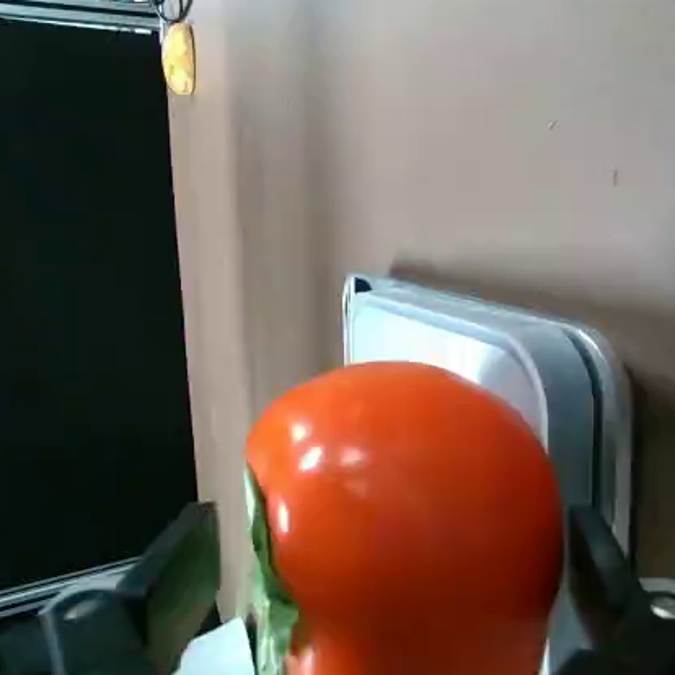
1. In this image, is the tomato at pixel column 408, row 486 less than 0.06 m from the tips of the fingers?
Yes
